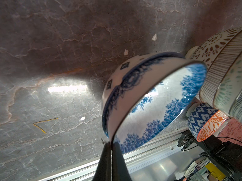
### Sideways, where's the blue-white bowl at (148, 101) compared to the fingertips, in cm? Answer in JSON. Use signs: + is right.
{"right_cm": 5.5}

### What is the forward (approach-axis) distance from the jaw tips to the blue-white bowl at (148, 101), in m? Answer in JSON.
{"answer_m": 0.068}

